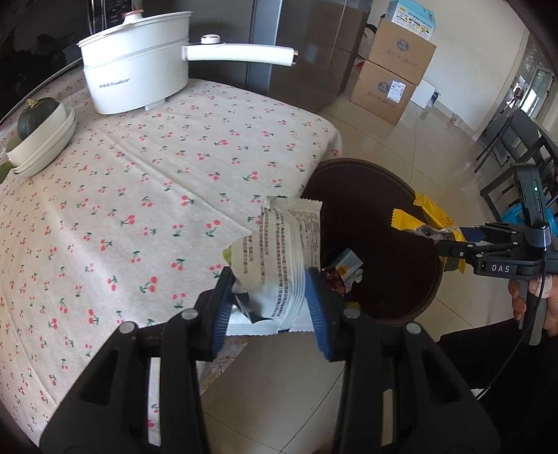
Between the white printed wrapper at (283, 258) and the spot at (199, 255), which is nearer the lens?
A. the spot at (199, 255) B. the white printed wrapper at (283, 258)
B.

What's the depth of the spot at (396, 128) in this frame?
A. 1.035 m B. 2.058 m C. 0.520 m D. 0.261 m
A.

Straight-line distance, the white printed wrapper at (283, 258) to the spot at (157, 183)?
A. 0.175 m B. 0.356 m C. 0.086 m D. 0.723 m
A.

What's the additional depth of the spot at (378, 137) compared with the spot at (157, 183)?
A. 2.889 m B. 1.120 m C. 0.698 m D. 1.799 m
C.

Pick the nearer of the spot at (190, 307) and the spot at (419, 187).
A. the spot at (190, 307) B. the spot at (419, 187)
A.

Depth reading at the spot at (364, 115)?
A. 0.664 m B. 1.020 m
B.

